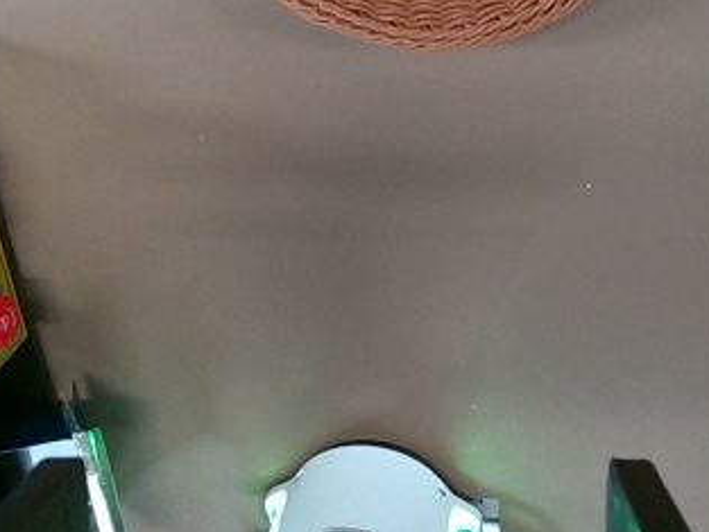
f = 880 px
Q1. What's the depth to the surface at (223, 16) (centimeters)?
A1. 58.4 centimeters

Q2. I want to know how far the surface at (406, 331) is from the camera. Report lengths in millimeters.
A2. 686 millimeters

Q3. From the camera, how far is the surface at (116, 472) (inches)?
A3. 32.7 inches

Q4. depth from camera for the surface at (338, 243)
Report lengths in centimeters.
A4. 65.8 centimeters

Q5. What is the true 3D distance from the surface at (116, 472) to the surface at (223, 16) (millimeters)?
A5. 448 millimeters

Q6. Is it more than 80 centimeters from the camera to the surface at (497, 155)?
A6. no

